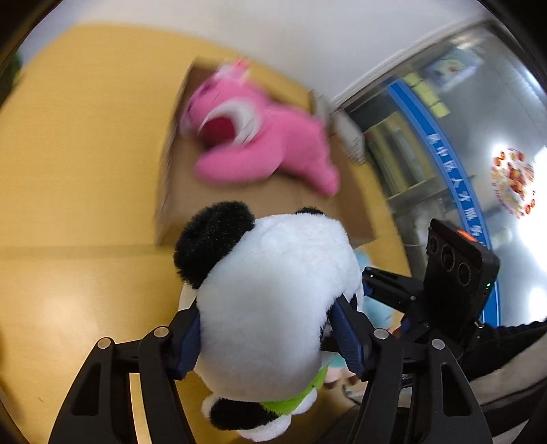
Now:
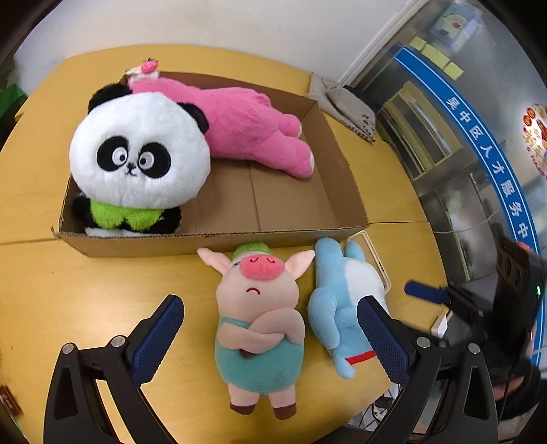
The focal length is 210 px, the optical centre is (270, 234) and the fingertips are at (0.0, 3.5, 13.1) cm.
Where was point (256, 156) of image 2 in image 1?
[306, 174]
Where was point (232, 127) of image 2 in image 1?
[300, 148]
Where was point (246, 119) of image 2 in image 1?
[310, 143]
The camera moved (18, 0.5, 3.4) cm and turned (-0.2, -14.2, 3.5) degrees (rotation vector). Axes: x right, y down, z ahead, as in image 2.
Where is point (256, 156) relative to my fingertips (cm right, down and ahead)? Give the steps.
Match in image 1: (306, 174)
Lens distortion: small
Corrected for the turn = (306, 174) rotated by (0.2, 14.2, -3.5) degrees = (359, 165)
Parallax in x = 359 − 256 = 103 px
Pixels from centre = 359 − 270 = 89 px
Depth = (focal length × move right − pixels from centre × move ahead) ÷ parallax = (210 × 18 − 89 × 3.4) ÷ 103 = (3780 − 302.6) ÷ 103 = 3477.4 ÷ 103 = 33.8 cm
Right of the camera ≈ -2.4 cm
Down from the camera ≈ -13.2 cm
From the fingertips = (right, down, depth) − fingertips = (-2.4, -13.2, 33.8) − (0.0, 3.5, 13.1) = (-2.4, -16.7, 20.7) cm
Between the fingers? no
